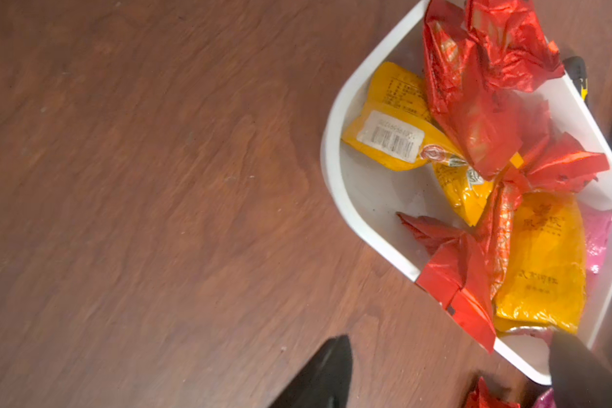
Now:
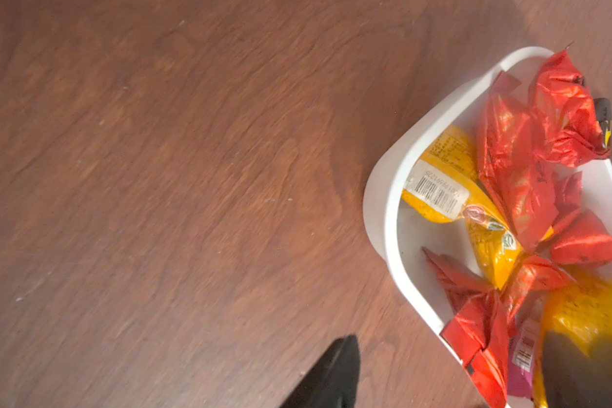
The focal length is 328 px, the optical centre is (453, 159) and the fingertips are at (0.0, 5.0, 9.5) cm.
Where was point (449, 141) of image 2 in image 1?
[399, 86]
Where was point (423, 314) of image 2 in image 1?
[399, 268]
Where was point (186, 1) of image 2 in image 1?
out of view
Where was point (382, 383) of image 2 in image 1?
[368, 354]
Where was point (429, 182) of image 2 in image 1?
[383, 130]
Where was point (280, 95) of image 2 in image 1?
[230, 72]
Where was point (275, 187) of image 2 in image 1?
[235, 165]
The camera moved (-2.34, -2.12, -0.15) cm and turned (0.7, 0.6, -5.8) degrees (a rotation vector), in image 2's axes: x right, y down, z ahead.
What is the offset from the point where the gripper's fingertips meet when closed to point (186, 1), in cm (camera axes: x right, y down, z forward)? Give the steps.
Same point in image 1: out of view, so can't triangulate
Depth ≈ 15.4 cm
Right of the camera ≈ -12.6 cm
Down from the camera ≈ -7.0 cm
Offset = (right, down, depth) − fingertips = (-12.6, -7.0, 15.4) − (0.0, 5.0, 9.5) = (-12.6, -12.0, 5.9) cm
Would closing now pinch that exact spot? no
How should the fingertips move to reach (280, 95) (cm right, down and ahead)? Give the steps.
Same point in image 1: (230, 72)
Lens distortion: small
With the camera's turn undone = (230, 72) rotated by (-0.7, -0.6, 5.8) degrees = (236, 53)
Parallax in x = 236 − 280 = -44 px
Pixels from centre = 236 − 453 = -217 px
Depth = (focal length × move right − pixels from centre × move ahead) ÷ parallax = (328 × (-2.34) − (-217) × (-0.15)) ÷ (-44) = (-767.52 − 32.55) ÷ (-44) = -800.07 ÷ (-44) = 18.2 cm
Right of the camera ≈ -9.6 cm
Down from the camera ≈ -3.3 cm
Offset = (right, down, depth) − fingertips = (-9.6, -3.3, 18.2) − (0.0, 5.0, 9.5) = (-9.6, -8.3, 8.7) cm
Would closing now pinch that exact spot? no
